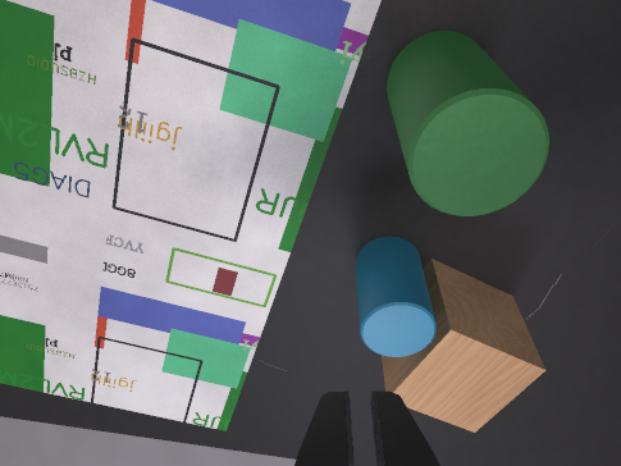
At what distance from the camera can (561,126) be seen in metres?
0.219

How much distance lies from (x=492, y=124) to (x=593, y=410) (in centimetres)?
25.2

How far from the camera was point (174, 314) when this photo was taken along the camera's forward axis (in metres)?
0.283

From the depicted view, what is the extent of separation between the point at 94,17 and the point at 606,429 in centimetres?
36.2

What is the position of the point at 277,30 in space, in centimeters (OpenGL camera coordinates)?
(-1.3, 7.7, -20.2)

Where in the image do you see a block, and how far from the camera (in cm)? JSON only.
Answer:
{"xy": [466, 353], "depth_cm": 22.3}

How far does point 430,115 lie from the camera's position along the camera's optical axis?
0.146 metres

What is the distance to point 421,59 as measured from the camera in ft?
0.589

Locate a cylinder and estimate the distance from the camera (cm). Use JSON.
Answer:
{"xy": [464, 126], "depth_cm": 14.6}

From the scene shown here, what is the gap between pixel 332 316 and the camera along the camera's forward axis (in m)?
0.281

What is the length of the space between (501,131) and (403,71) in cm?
5.3

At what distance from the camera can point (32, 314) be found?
286 mm

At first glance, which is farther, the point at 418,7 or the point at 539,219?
the point at 539,219

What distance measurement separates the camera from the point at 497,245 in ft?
0.828

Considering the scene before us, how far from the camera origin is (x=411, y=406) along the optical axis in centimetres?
24.3

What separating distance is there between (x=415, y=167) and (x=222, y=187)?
11.2cm

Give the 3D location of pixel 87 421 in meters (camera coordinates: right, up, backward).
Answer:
(-0.145, -0.123, -0.337)
